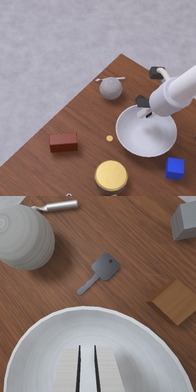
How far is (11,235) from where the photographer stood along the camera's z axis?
11.7 centimetres

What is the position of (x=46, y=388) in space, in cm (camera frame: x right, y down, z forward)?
(-6.0, 11.0, 15.5)

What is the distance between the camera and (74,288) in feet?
0.566

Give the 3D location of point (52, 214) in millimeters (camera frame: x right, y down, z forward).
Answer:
(-62, -106, 184)

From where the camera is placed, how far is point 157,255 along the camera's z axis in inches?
6.44

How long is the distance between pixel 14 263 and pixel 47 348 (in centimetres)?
10.0

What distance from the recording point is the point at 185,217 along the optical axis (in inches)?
5.47

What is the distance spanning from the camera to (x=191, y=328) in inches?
6.07

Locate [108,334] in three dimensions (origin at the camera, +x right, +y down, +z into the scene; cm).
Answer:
(1.1, 4.4, 15.2)

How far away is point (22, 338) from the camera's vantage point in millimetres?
128

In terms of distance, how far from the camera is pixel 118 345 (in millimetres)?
154

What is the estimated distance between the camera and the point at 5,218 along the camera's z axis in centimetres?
11.7

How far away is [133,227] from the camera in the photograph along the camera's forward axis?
169 millimetres
